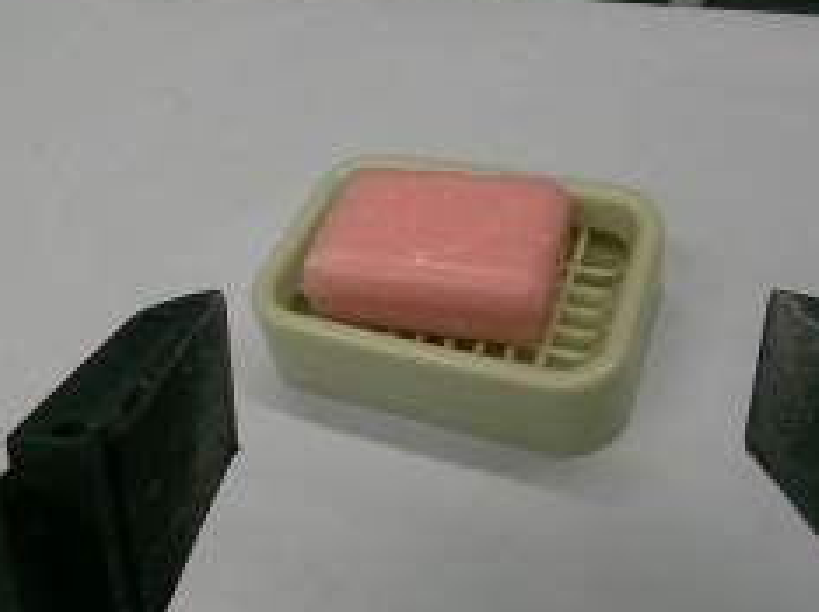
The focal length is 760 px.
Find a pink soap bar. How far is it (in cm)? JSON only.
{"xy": [439, 250], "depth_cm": 22.7}
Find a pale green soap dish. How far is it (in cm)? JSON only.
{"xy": [540, 400], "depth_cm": 21.0}
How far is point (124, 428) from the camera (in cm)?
7.1
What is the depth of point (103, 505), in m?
0.069
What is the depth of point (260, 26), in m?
0.424
